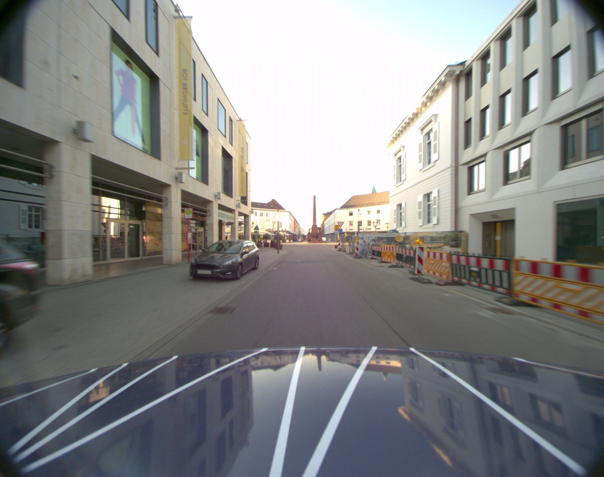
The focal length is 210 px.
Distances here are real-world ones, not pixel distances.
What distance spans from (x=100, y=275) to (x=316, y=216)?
4517 centimetres

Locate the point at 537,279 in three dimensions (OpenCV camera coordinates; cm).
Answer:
(478, 78, 432)

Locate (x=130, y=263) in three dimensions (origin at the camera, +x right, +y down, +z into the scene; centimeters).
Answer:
(-1006, 132, 1238)

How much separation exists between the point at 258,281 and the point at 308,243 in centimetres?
3519

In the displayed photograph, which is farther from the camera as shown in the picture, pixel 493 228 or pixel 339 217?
pixel 339 217

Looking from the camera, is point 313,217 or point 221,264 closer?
point 221,264

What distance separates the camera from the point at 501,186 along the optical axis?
38.8 feet

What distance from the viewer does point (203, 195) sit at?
1457 cm

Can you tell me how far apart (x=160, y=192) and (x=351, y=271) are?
461 inches

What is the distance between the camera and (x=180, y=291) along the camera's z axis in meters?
6.63

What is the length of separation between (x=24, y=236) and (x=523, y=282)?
131 ft

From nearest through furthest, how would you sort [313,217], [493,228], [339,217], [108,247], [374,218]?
1. [108,247]
2. [493,228]
3. [313,217]
4. [374,218]
5. [339,217]

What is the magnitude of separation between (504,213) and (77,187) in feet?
61.3

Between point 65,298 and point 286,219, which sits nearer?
point 65,298

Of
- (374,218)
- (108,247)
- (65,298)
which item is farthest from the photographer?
(374,218)

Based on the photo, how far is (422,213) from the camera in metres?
18.6

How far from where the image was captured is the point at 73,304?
518 cm

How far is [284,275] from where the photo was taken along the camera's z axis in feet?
32.6

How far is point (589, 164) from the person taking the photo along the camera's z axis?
8.21 m

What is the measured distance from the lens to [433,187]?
56.4ft

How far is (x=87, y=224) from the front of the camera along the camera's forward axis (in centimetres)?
696

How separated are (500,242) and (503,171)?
177 inches

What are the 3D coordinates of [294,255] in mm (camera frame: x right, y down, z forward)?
(-811, 1387, 20550)
